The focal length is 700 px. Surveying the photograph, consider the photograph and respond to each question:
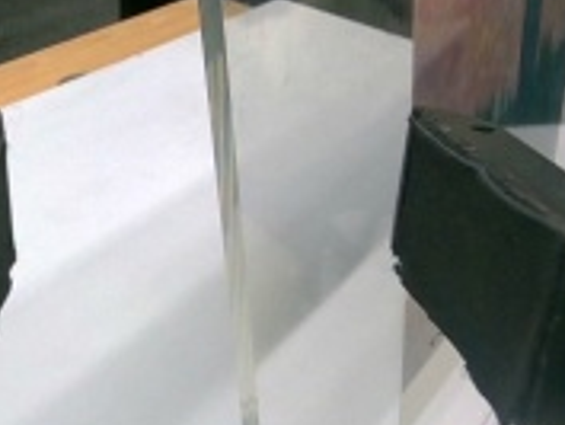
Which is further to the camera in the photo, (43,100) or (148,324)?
(43,100)

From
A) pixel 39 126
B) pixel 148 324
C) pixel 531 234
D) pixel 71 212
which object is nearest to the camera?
pixel 531 234

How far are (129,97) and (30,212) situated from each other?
0.530 ft

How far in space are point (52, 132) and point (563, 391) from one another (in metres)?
0.44

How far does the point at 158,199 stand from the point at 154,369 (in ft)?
0.44

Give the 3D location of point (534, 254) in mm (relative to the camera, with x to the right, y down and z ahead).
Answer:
(28, 5, 85)

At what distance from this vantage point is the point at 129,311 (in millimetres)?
346

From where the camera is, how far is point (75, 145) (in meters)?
0.47

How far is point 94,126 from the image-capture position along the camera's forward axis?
1.602 feet

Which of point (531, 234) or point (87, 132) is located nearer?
point (531, 234)

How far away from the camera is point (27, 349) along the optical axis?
0.32 m

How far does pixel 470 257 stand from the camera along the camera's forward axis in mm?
97

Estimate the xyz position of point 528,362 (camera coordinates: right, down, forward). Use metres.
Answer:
(0.028, 0.017, 0.087)

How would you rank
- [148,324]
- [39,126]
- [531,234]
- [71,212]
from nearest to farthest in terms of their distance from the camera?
1. [531,234]
2. [148,324]
3. [71,212]
4. [39,126]

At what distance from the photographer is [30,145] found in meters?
0.46

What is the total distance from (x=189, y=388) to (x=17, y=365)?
0.08 m

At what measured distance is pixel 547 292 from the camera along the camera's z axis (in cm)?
8.3

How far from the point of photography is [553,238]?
0.08 metres

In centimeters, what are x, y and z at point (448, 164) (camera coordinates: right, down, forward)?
(2.2, -0.7, 10.1)

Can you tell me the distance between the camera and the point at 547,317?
0.274 ft

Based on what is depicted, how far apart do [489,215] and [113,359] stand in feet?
0.86

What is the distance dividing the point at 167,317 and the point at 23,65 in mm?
355
